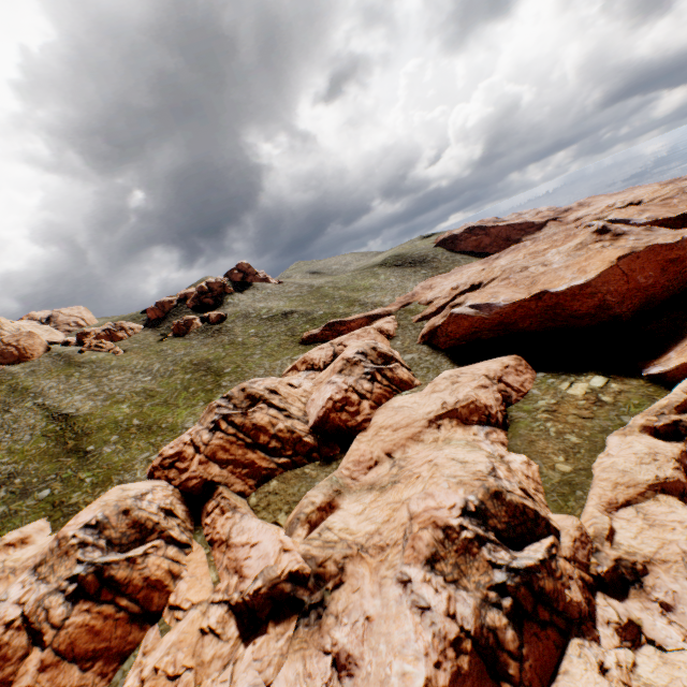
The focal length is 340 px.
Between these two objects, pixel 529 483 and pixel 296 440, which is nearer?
pixel 529 483

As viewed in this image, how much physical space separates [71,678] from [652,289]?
210 ft

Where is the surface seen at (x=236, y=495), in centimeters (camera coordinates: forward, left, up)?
(3278, 1019, -1450)

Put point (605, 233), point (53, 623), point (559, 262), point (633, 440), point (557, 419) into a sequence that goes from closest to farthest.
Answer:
point (53, 623) → point (633, 440) → point (557, 419) → point (559, 262) → point (605, 233)

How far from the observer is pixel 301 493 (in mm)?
32031

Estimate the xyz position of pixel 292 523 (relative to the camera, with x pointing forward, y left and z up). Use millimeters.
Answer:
(27016, 4010, -14141)

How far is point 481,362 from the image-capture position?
4266 cm

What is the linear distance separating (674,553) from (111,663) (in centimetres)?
3522

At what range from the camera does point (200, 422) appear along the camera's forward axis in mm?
39188

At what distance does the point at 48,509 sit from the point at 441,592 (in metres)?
40.9

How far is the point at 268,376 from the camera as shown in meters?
53.6

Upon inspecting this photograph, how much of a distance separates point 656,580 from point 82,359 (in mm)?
83258

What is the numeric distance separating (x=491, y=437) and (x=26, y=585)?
3703 cm

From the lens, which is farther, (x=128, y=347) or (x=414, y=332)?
(x=128, y=347)

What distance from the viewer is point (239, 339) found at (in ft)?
224

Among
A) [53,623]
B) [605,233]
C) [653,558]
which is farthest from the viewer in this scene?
[605,233]

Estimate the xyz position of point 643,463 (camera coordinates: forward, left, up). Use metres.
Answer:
(24.78, -21.64, -8.63)

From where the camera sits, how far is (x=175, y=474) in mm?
34500

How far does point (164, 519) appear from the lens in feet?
95.9

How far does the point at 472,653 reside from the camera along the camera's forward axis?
16031 millimetres

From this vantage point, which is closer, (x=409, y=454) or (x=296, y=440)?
(x=409, y=454)

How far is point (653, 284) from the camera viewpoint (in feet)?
136

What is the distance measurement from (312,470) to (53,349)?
70681 mm
